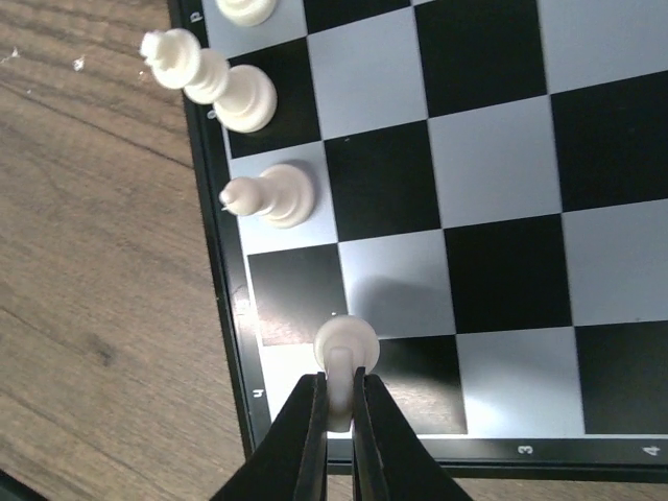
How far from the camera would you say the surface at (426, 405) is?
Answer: 12.5 cm
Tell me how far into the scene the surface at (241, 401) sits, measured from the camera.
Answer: 14.4 cm
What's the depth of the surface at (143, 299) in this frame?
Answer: 16.9 cm
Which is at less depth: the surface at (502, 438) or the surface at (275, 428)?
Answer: the surface at (275, 428)
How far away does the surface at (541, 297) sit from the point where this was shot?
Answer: 11.3 cm
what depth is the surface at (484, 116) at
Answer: 11.1 cm
